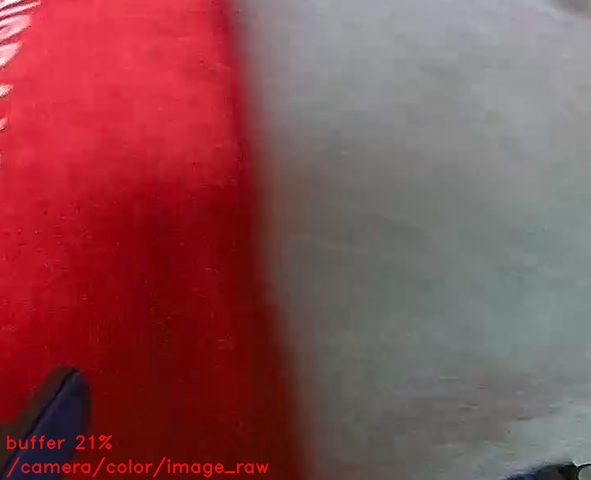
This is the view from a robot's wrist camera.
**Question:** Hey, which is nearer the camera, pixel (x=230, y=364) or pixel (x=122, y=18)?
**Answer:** Pixel (x=230, y=364) is in front.

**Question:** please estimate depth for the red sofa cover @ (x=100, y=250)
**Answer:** I'd estimate 15.0 centimetres.

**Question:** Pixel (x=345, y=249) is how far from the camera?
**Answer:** Roughly 14.2 centimetres.

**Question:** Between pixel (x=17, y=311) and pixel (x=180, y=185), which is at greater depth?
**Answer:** pixel (x=180, y=185)

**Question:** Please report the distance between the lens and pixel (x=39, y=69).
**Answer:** That's 21.0 centimetres.

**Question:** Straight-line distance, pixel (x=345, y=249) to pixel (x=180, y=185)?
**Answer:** It comes to 6.4 centimetres.

